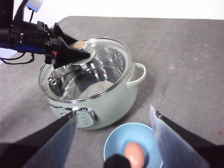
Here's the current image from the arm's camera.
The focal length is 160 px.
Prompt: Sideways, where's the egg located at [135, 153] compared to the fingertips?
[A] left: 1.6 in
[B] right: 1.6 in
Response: [B]

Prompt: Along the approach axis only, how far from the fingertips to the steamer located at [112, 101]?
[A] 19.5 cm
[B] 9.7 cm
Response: [A]

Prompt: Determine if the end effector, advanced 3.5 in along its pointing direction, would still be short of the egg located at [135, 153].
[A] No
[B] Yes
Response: [B]

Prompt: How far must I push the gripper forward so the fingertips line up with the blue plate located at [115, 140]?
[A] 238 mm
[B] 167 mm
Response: [B]

